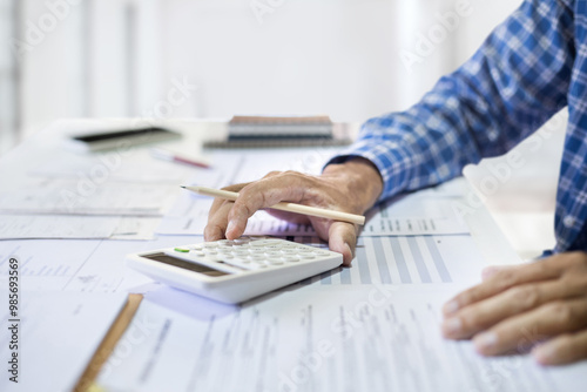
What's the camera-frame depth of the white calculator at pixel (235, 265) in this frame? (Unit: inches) 31.7in
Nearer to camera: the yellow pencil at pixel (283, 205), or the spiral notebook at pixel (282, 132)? The yellow pencil
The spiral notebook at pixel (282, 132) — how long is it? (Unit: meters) 0.200m
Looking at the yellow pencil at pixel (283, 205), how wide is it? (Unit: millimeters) 7mm
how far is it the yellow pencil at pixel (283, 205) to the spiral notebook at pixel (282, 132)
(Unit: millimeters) 452mm
